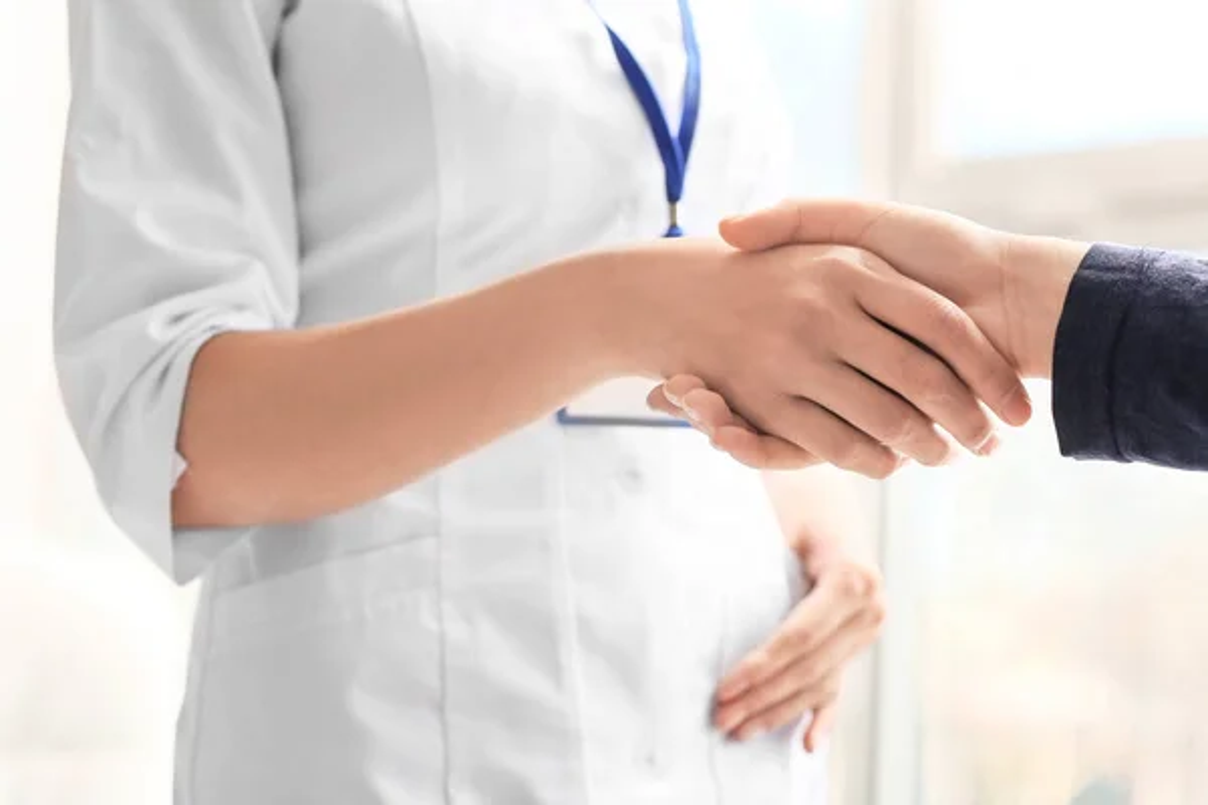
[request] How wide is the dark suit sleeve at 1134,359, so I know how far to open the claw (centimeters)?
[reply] 9.3 centimeters
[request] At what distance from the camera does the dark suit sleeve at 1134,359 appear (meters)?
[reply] 1.015 meters
